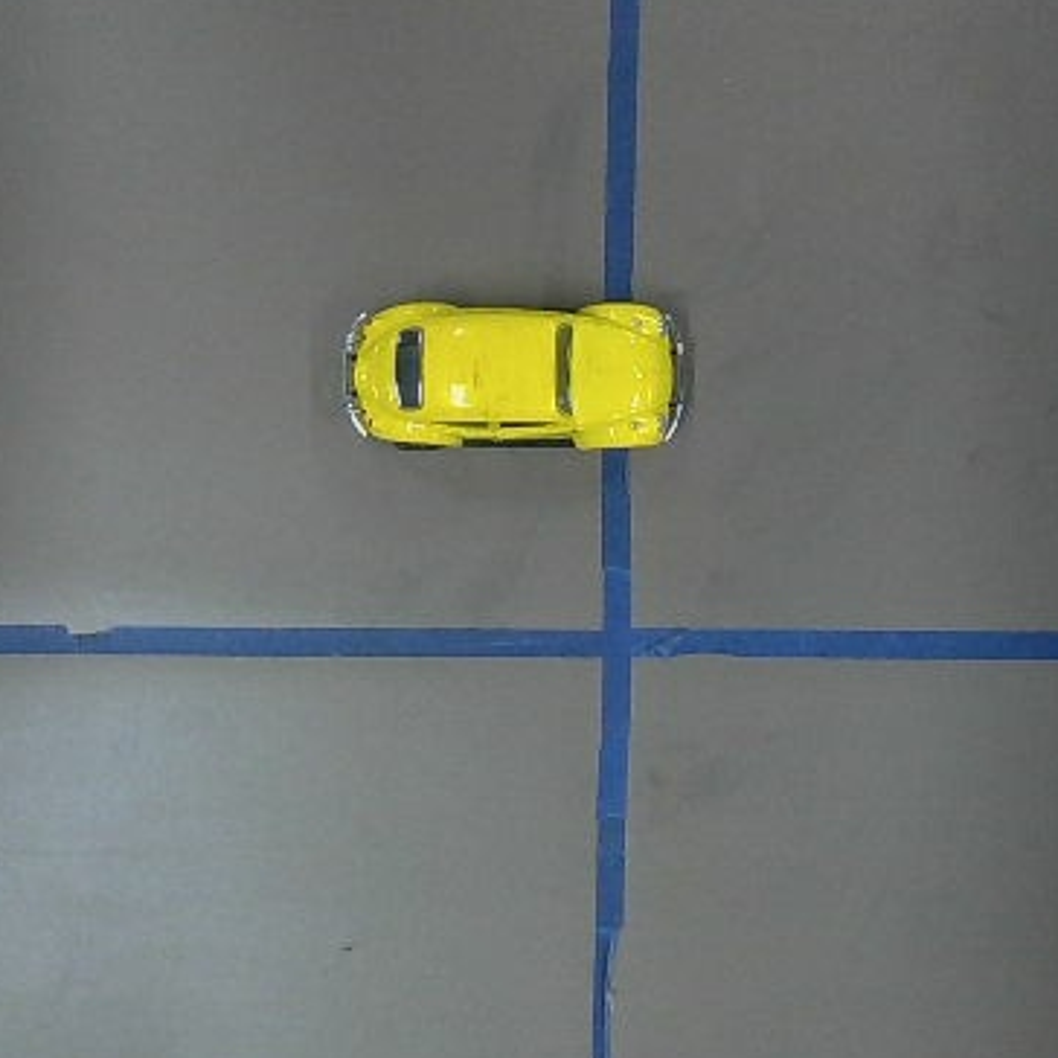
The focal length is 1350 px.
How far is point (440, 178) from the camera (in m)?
0.460
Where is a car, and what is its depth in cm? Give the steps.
Pixel: (437, 373)
Endpoints: (344, 376), (684, 376)
Size in the image = 684 − 344 = 340 px
Physical size ≈ 11.4 cm
Distance from the camera = focal length × physical size ÷ size in the image = 1350 × 11.4 ÷ 340 = 45.3 cm
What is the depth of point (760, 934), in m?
0.484
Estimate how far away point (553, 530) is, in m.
0.471
